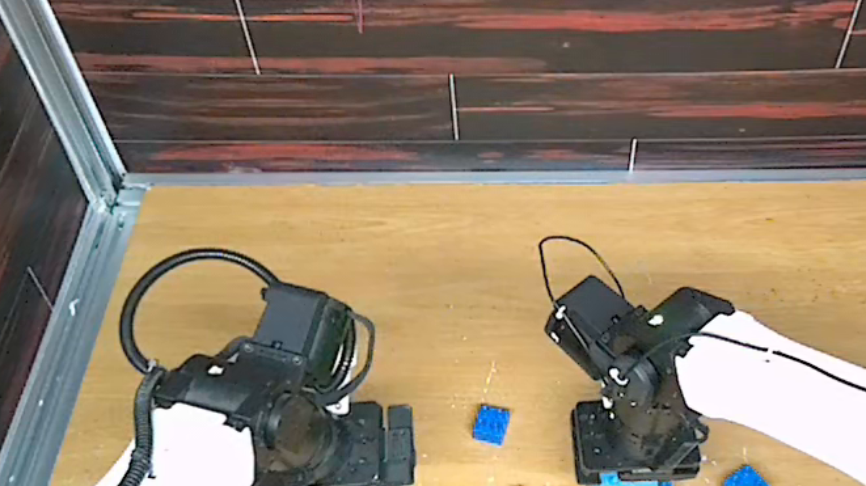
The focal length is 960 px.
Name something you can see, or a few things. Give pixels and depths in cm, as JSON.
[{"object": "small blue lego brick", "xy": [489, 425], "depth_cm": 98.0}]
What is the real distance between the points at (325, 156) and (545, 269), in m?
0.556
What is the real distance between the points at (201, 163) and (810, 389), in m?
0.912
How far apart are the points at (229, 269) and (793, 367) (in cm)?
45.2
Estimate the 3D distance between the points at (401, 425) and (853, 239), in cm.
64.9
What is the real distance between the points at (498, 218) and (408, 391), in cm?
26.4
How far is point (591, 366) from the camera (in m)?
0.756
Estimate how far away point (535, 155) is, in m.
1.237
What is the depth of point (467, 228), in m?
1.180
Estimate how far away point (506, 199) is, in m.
1.205
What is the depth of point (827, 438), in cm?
56.7
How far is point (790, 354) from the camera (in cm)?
60.7
